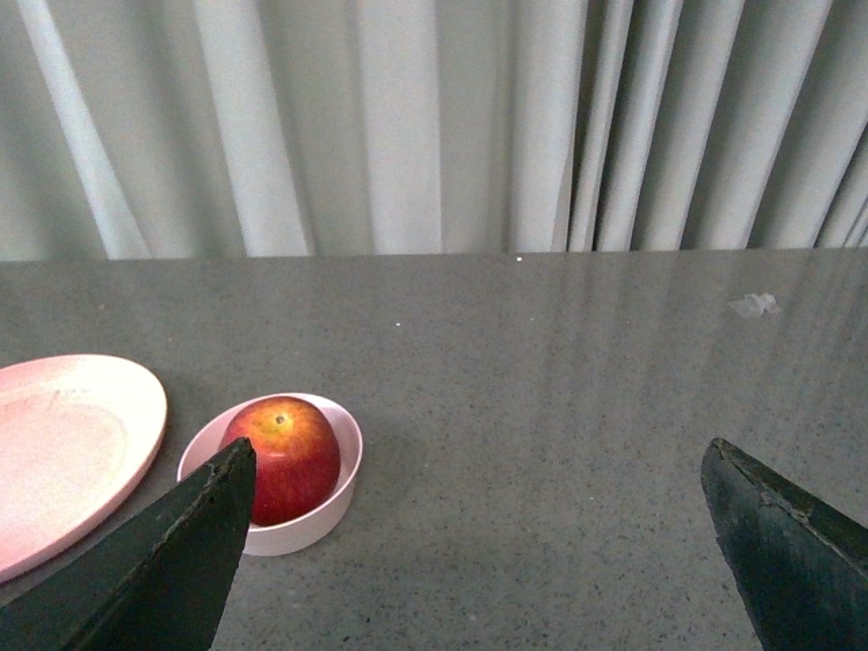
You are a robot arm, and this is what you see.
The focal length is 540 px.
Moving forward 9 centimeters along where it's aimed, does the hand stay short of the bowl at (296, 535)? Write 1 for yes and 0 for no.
1

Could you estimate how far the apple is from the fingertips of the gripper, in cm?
about 25.8 centimeters

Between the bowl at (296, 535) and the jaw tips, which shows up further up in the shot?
the jaw tips

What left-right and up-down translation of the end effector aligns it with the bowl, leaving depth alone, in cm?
9.4 centimeters to the left, 20.6 centimeters down

